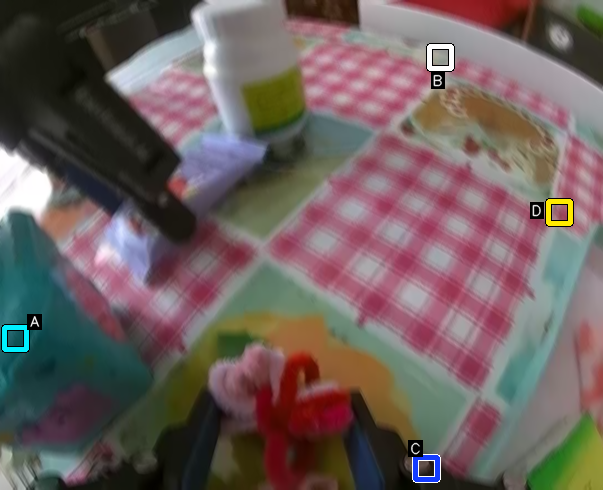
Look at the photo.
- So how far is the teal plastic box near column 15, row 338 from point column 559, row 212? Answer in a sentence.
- My estimate is 0.268 meters.
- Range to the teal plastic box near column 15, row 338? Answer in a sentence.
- It's 0.067 meters away.
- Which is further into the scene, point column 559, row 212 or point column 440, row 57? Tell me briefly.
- Probably point column 440, row 57.
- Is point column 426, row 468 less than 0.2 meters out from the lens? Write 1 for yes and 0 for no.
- 1
